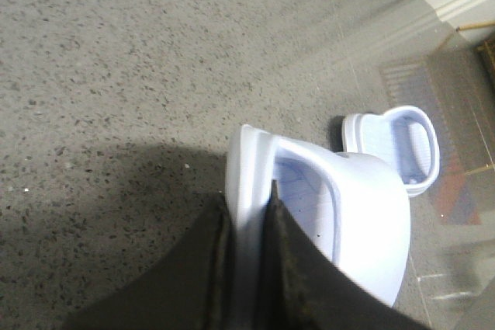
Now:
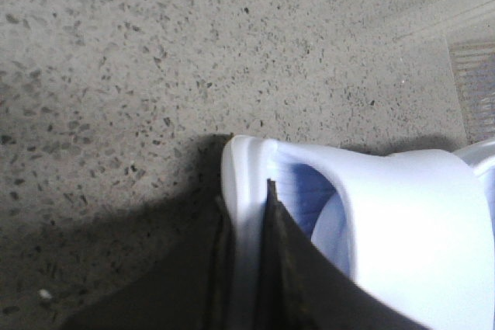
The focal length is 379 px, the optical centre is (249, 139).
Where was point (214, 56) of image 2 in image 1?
[194, 99]
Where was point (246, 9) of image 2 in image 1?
[209, 68]
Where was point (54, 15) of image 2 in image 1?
[111, 87]
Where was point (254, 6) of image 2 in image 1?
[214, 65]
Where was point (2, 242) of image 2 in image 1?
[105, 204]
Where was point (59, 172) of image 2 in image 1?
[125, 169]
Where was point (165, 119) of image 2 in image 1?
[172, 139]
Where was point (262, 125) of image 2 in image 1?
[227, 138]
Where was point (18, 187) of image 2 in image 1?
[108, 177]
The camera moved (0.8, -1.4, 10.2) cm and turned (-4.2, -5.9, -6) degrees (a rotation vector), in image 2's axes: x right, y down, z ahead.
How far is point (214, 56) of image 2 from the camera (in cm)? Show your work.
Match in image 1: (194, 99)
Lens distortion: small
With the camera's turn undone = (194, 99) rotated by (4.2, 5.9, 6) degrees = (239, 68)
Shift in x = 239 − 214 = 25 px
Pixels from centre = 239 − 249 = -10 px
Depth = (focal length × move right − pixels from centre × move ahead) ÷ shift = (379 × 0.8 − (-10) × 10.2) ÷ 25 = (303.2 − (-102)) ÷ 25 = 405.2 ÷ 25 = 16.2 cm
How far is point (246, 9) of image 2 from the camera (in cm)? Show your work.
Match in image 1: (209, 68)
Lens distortion: small
With the camera's turn undone = (209, 68) rotated by (4.2, 5.9, 6) degrees = (257, 37)
Shift in y = 37 − 9 = 28 px
Pixels from centre = 37 − 139 = -102 px
Depth = (focal length × move down − pixels from centre × move ahead) ÷ shift = (379 × (-1.4) − (-102) × 10.2) ÷ 28 = (-530.6 − (-1040.4)) ÷ 28 = 509.8 ÷ 28 = 18.2 cm
